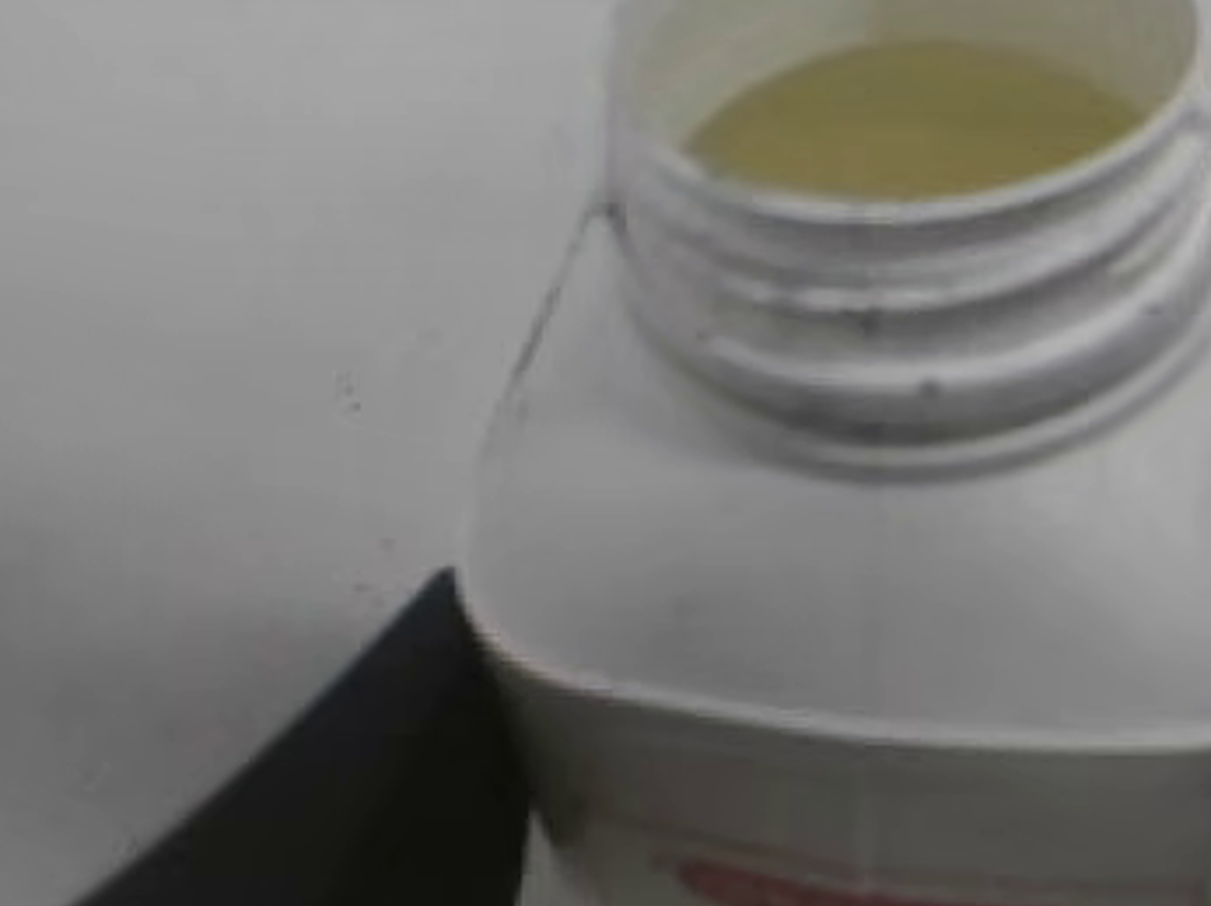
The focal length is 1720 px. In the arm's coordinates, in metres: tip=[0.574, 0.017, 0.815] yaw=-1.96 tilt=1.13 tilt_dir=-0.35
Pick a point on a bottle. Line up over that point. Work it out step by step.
Bottle: pixel (915, 582)
Going straight down, the gripper lands at: (903, 709)
Error right in the image ≈ 0.002 m
Error up in the image ≈ -0.005 m, ignoring height (the point only appears above the landing spot because of the viewpoint)
Image right, in the arm's axes = (cos(yaw), sin(yaw)) = (cos(-1.96), sin(-1.96)) = (-0.379, -0.925)
Image up, in the arm's axes = (-sin(yaw), cos(yaw)) = (0.925, -0.379)
Move = error right · image right + error up · image up = 0.002 · (-0.379, -0.925) + (-0.005) · (0.925, -0.379) = (-0.005, 0.000) m
Target = tip + move = (0.574, 0.017) + (-0.005, 0.000) = (0.569, 0.017) m
Length of the move = √((-0.005)² + 0.000²) = 0.005 m
Lined up before moving (within 0.02 m)? 0.005 < 0.02, so yes
